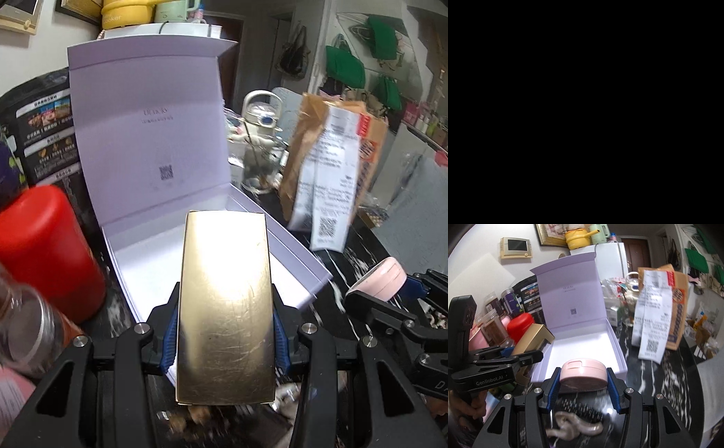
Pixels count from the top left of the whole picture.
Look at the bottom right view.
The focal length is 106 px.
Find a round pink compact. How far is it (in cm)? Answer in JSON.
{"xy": [582, 372], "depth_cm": 8.9}
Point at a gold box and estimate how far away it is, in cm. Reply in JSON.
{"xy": [532, 338], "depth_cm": 14.7}
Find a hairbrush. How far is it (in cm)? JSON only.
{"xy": [579, 418], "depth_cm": 16.5}
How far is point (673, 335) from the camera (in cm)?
22.9
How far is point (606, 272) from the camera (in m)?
0.800
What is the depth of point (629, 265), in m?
2.569
